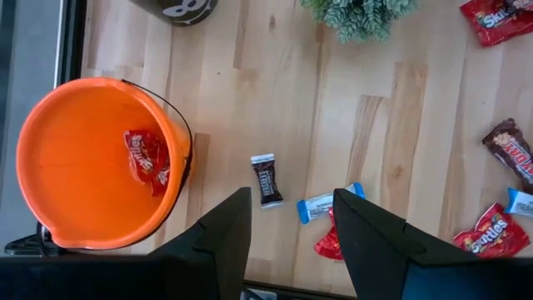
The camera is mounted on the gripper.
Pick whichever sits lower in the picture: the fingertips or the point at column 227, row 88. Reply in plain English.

The fingertips are lower in the picture.

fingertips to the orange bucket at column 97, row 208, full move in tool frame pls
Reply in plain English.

The move that takes the tool tip to the orange bucket, in its own frame, is 8.2 in left, 4.3 in down and 6.7 in forward.

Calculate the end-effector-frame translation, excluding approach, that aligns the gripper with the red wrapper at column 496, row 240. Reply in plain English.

To face the red wrapper at column 496, row 240 head-on, the hand should translate 11.1 in right and 6.6 in down.

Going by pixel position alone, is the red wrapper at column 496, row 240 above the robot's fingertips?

No.

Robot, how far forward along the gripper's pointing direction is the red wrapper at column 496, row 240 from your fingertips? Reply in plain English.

The approach depth from the fingertips to the red wrapper at column 496, row 240 is about 7.5 in.

